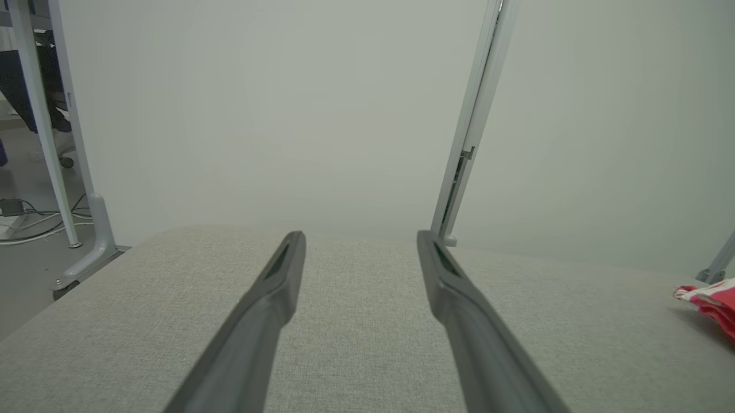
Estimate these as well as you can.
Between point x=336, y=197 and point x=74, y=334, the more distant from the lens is point x=336, y=197.
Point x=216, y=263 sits 35.4 centimeters from the camera.
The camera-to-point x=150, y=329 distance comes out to 24.9 centimeters.
